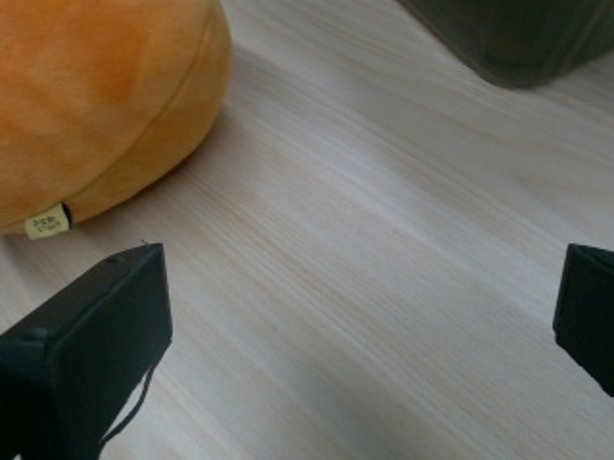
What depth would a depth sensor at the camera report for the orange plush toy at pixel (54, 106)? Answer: About 13.3 centimetres
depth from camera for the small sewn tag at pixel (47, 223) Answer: About 15.3 centimetres
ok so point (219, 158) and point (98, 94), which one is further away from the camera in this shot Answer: Point (219, 158)
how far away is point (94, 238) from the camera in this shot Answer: About 19.7 centimetres
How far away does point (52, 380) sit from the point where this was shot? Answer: About 5.7 centimetres
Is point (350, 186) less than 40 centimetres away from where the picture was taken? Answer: Yep
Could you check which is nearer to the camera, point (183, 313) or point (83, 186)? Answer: Point (83, 186)
